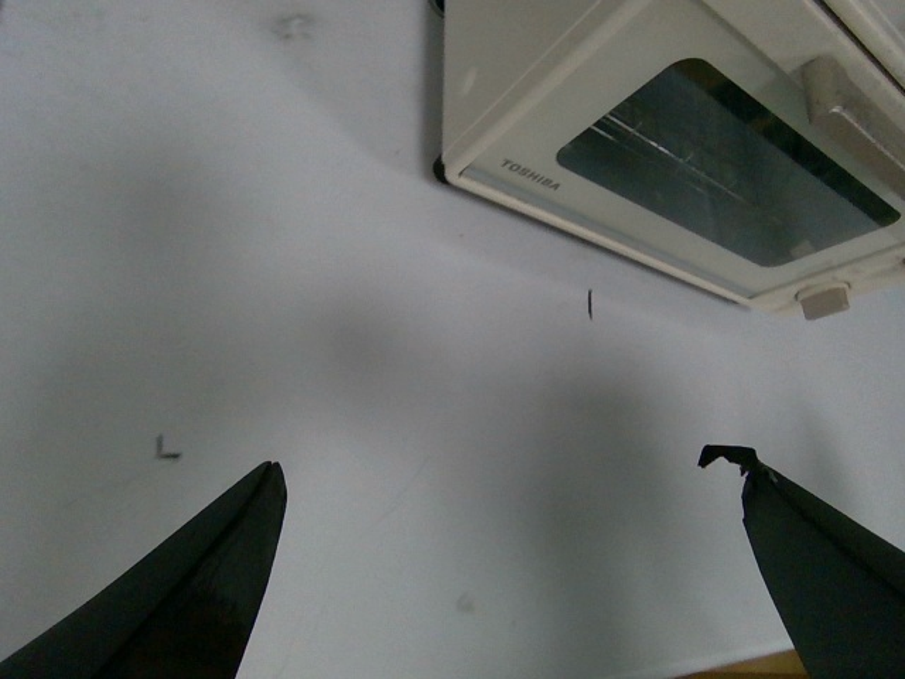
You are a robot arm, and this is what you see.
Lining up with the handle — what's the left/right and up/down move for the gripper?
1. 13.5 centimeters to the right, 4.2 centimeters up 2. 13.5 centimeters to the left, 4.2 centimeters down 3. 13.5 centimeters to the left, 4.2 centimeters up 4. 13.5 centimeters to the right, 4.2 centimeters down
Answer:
1.
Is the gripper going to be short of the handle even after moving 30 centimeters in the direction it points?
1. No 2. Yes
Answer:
1.
